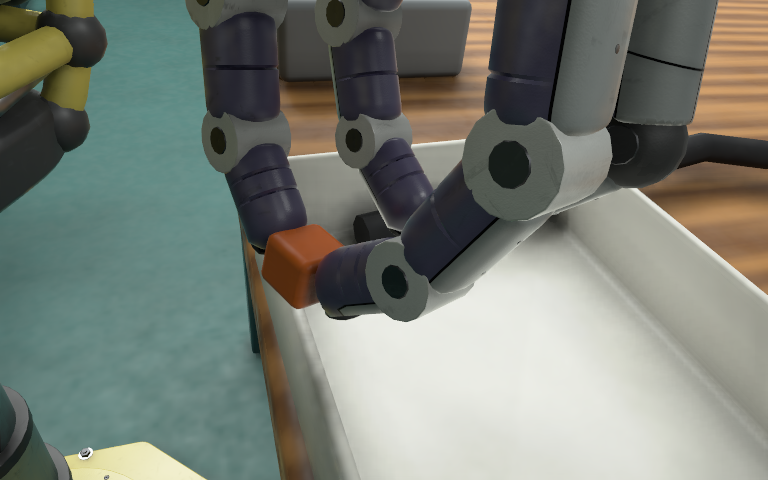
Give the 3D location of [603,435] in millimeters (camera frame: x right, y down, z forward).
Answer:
(115, 103, 298)

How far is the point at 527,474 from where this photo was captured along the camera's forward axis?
10.91 inches

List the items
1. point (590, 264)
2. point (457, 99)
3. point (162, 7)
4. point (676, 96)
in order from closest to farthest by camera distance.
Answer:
point (676, 96) < point (590, 264) < point (457, 99) < point (162, 7)

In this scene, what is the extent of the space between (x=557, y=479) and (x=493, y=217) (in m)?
0.189

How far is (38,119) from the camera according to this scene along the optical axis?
47.8 centimetres

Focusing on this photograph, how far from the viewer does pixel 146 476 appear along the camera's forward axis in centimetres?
109.4

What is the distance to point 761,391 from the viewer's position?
30.2 centimetres

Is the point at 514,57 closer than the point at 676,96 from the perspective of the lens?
Yes

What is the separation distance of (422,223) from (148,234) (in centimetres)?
173.8

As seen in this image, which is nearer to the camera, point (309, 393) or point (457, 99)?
point (309, 393)

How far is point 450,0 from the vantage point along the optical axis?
63.4cm

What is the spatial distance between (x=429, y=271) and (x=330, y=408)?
8.6 cm

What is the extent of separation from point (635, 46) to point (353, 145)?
0.411 ft

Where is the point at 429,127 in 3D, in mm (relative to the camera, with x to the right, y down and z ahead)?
(46, -115, 581)

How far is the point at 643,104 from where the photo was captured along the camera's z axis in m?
0.168

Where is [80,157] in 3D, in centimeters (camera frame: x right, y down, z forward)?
(-109.1, -29.7, 204.6)

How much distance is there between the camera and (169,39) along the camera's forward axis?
9.927 ft

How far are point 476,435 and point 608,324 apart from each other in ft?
0.423

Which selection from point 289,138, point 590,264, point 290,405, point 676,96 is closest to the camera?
point 676,96

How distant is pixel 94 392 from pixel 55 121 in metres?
0.976

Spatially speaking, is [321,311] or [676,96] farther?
[321,311]

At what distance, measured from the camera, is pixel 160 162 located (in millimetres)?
2064

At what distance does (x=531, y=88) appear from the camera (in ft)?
0.419
